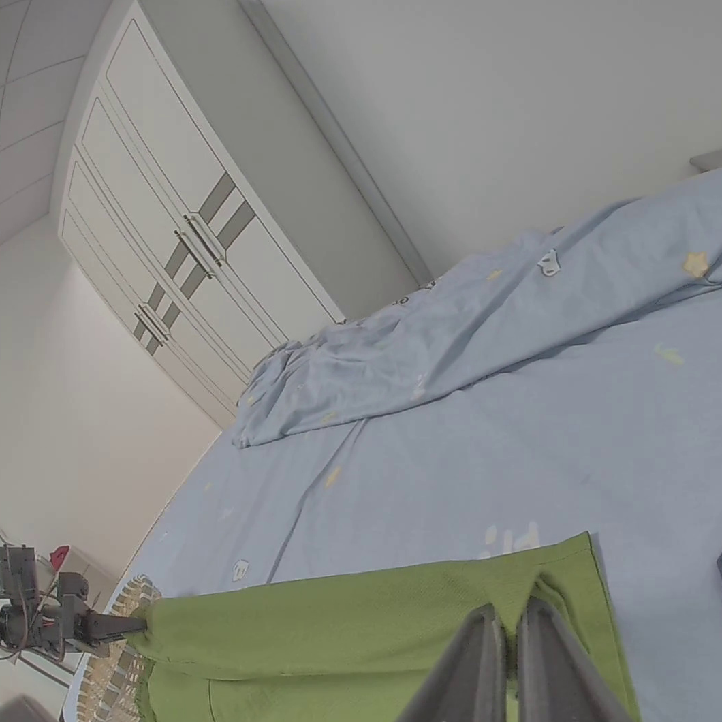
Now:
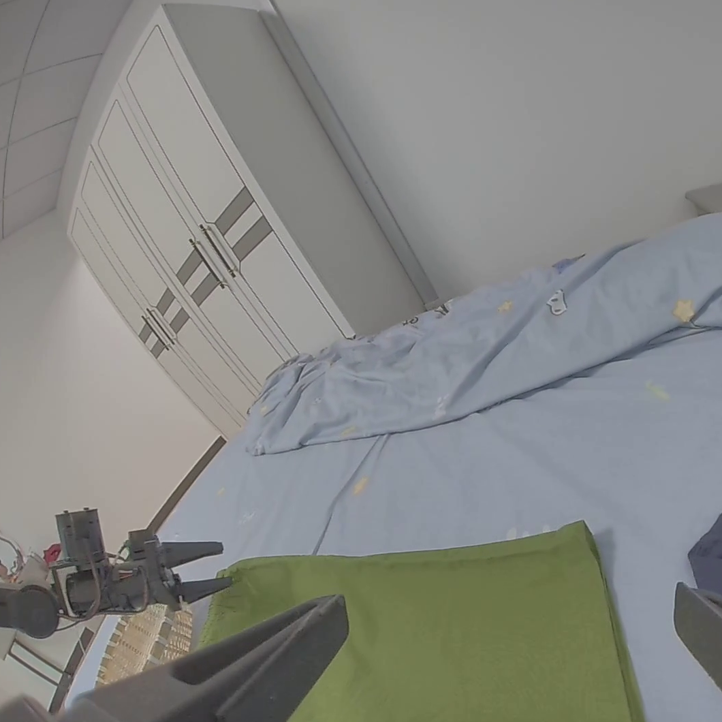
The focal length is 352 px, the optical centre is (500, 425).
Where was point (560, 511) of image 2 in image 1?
[550, 505]
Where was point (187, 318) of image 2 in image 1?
[178, 312]
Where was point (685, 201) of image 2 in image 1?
[689, 166]
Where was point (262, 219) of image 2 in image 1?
[245, 205]
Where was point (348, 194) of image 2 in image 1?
[335, 175]
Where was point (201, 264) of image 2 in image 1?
[187, 256]
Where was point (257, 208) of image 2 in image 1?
[239, 193]
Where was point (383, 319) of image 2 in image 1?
[375, 301]
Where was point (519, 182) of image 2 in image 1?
[512, 153]
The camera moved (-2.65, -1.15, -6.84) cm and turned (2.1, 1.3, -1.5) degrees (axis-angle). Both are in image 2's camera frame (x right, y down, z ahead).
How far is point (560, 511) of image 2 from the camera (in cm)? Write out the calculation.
In image 1: (550, 505)
Lens distortion: small
Corrected for the turn = (550, 505) rotated by (-2.1, -1.3, 1.5) degrees = (540, 520)
Shift in x = 540 - 560 = -20 px
Pixels from centre = 540 - 500 = 40 px
Depth = (focal length * move right - pixels from centre * move ahead) / shift = (352 * (-2.65) - 40 * (-6.84)) / (-20) = (-932.8 - (-273.6)) / (-20) = -659.2 / (-20) = 33.0 cm
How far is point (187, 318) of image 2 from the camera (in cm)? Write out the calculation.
In image 1: (178, 312)
Lens distortion: too large to triangulate
Depth by eye ≈ 130.4 cm
